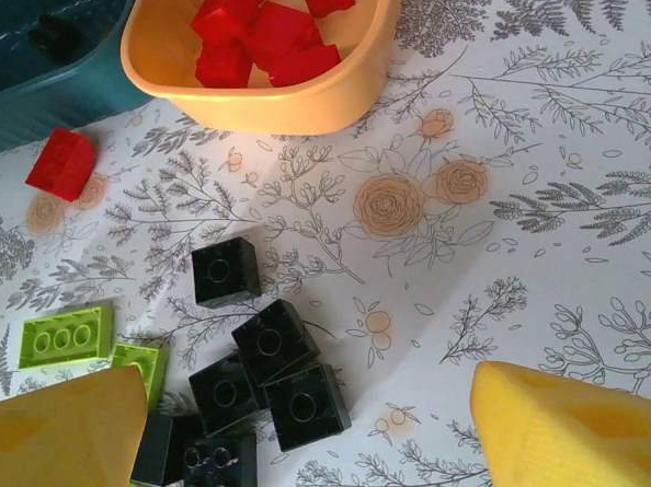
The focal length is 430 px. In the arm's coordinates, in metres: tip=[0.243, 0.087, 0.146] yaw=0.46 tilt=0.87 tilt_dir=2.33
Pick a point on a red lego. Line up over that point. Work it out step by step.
Red lego: at (63, 169)
Spot straight below the gripper: (396, 390)
Error right in the image ≈ -0.218 m
Error up in the image ≈ 0.153 m
Image right, in the arm's axes = (cos(yaw), sin(yaw)) = (cos(0.46), sin(0.46)) = (0.896, 0.444)
Image up, in the arm's axes = (-sin(yaw), cos(yaw)) = (-0.444, 0.896)
Move = error right × image right + error up × image up = -0.218 × (0.896, 0.444) + 0.153 × (-0.444, 0.896) = (-0.263, 0.040) m
New position = tip + move = (0.243, 0.087) + (-0.263, 0.040) = (-0.020, 0.127) m
Length of the move = √((-0.263)² + 0.040²) = 0.266 m
Lined up before the move (within 0.02 m)? 0.266 ≥ 0.02, so no
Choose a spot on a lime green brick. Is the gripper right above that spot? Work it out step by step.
Lime green brick: at (77, 336)
Spot straight below the gripper: (396, 390)
Error right in the image ≈ -0.193 m
Error up in the image ≈ 0.036 m
Image right, in the arm's axes = (cos(yaw), sin(yaw)) = (cos(0.46), sin(0.46)) = (0.896, 0.444)
Image up, in the arm's axes = (-sin(yaw), cos(yaw)) = (-0.444, 0.896)
Move = error right × image right + error up × image up = -0.193 × (0.896, 0.444) + 0.036 × (-0.444, 0.896) = (-0.189, -0.053) m
New position = tip + move = (0.243, 0.087) + (-0.189, -0.053) = (0.054, 0.034) m
Length of the move = √((-0.189)² + (-0.053)²) = 0.196 m
Lined up (within 0.02 m)? 0.196 ≥ 0.02, so no
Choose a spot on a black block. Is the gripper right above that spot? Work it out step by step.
Black block: at (226, 273)
Spot straight below the gripper: (396, 390)
Error right in the image ≈ -0.083 m
Error up in the image ≈ 0.062 m
Image right, in the arm's axes = (cos(yaw), sin(yaw)) = (cos(0.46), sin(0.46)) = (0.896, 0.444)
Image up, in the arm's axes = (-sin(yaw), cos(yaw)) = (-0.444, 0.896)
Move = error right × image right + error up × image up = -0.083 × (0.896, 0.444) + 0.062 × (-0.444, 0.896) = (-0.102, 0.019) m
New position = tip + move = (0.243, 0.087) + (-0.102, 0.019) = (0.141, 0.106) m
Length of the move = √((-0.102)² + 0.019²) = 0.104 m
Lined up (within 0.02 m)? 0.104 ≥ 0.02, so no
